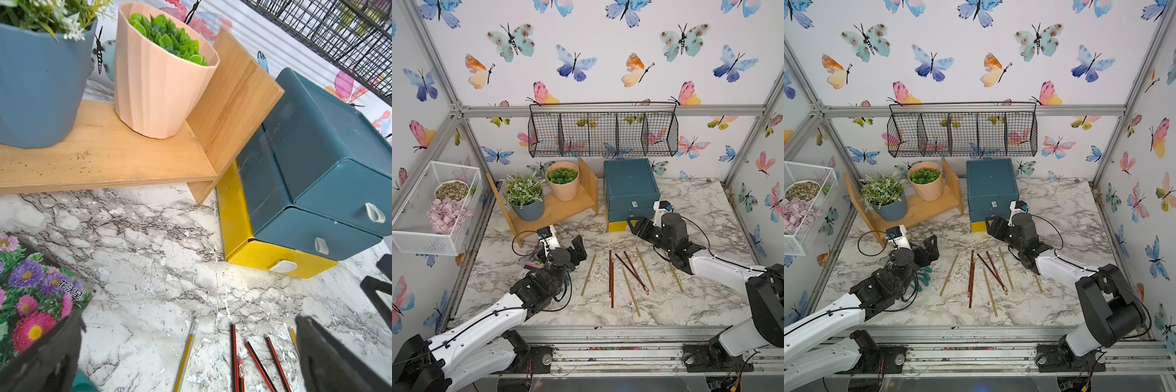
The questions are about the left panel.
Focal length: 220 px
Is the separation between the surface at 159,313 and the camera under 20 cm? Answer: no
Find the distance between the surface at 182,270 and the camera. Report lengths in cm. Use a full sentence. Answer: The surface at 182,270 is at a depth of 32.5 cm.
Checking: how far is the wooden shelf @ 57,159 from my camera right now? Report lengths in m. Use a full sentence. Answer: Relative to the camera, the wooden shelf @ 57,159 sits at a depth of 0.248 m.
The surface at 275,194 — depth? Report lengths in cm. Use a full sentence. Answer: Seen from the camera, the surface at 275,194 lies at a depth of 29.7 cm.
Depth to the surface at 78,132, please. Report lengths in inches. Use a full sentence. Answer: Seen from the camera, the surface at 78,132 lies at a depth of 11.2 in.
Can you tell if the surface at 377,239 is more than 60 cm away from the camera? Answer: no
